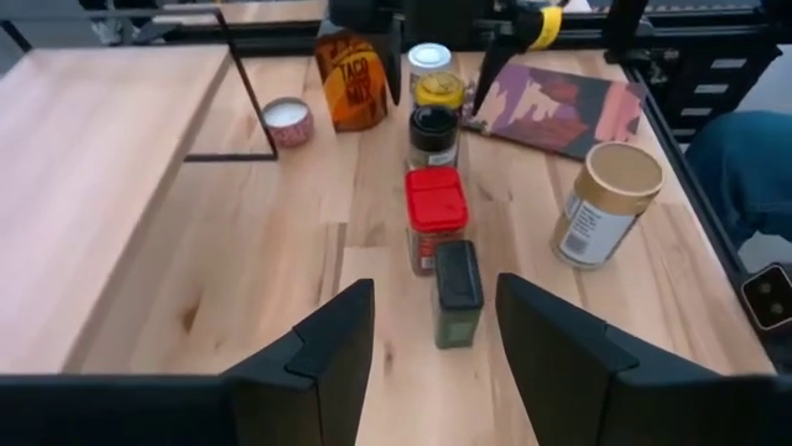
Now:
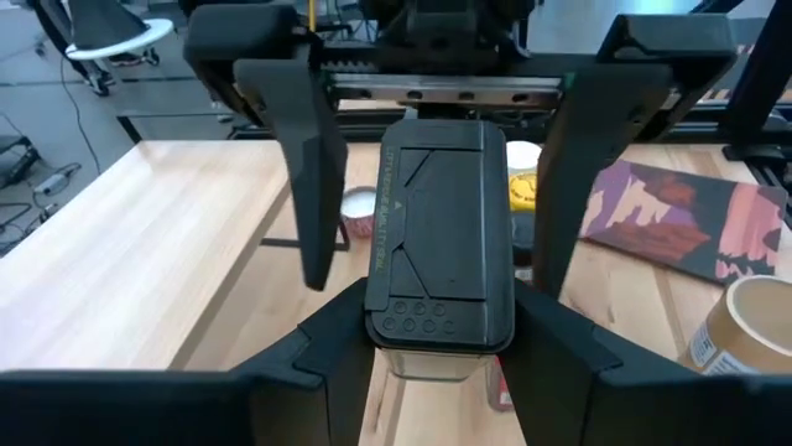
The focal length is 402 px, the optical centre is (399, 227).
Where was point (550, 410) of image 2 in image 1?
on the gripper
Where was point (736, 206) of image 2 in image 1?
[609, 100]
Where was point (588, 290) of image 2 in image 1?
[493, 177]
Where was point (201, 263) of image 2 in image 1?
[137, 161]
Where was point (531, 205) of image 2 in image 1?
[440, 98]
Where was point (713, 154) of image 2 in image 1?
[596, 58]
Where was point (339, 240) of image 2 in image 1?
[267, 151]
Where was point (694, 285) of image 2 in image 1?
[575, 165]
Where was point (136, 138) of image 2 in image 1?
[25, 46]
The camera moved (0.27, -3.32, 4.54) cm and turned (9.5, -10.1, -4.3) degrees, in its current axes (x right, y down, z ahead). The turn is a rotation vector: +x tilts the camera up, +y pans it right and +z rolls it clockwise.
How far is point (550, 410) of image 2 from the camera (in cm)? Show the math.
In image 1: it moves with the camera, so can't triangulate
Depth by eye ≈ 7.3 cm
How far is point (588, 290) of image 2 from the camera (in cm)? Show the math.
In image 1: (493, 177)
Lens distortion: small
With the camera's turn undone = (493, 177) rotated by (-9.5, 10.1, 4.3) degrees = (572, 253)
Shift in y = 253 - 290 = -37 px
Pixels from centre = 253 - 227 = 26 px
Depth = (focal length · move down - pixels from centre · move ahead) / shift = (402 · (-3.32) - 26 · 4.54) / (-37) = (-1334.64 - 118.04) / (-37) = -1452.68 / (-37) = 39.3 cm
